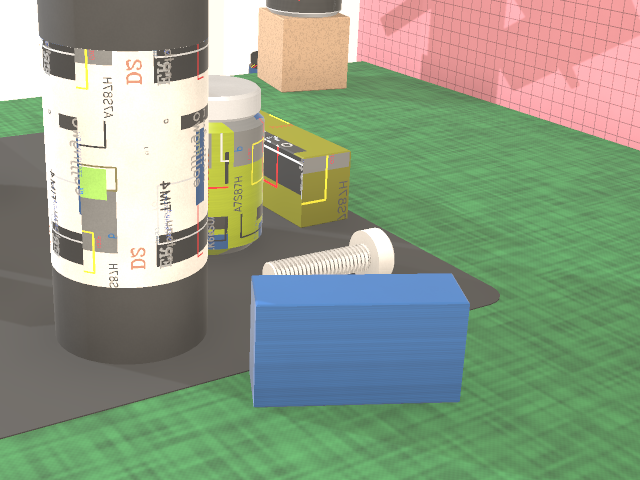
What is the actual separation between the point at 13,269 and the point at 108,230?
0.15m

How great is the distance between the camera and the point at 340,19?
3.326ft

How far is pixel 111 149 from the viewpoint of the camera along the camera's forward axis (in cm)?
46.1

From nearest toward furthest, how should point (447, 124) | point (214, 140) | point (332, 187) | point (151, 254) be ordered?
1. point (151, 254)
2. point (214, 140)
3. point (332, 187)
4. point (447, 124)

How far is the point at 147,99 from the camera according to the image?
0.46m

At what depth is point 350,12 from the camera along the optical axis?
3.43 meters

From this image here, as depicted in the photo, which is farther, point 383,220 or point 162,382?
point 383,220

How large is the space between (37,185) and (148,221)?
0.28m

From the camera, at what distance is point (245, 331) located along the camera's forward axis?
1.767 ft

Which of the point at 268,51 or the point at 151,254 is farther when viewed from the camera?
the point at 268,51

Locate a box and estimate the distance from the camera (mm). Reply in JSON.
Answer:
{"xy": [303, 51], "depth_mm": 1010}

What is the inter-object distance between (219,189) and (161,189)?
13.6 cm

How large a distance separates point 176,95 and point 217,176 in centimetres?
14.6

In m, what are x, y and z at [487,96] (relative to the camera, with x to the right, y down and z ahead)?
(0.162, -0.139, 1.020)

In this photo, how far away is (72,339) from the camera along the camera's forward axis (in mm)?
505

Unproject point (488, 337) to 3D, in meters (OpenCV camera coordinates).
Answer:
(0.087, 0.051, 0.546)

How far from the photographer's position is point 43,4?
453 mm

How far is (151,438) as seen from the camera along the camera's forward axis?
44.4 centimetres

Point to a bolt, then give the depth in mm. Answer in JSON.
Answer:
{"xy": [351, 259], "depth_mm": 586}
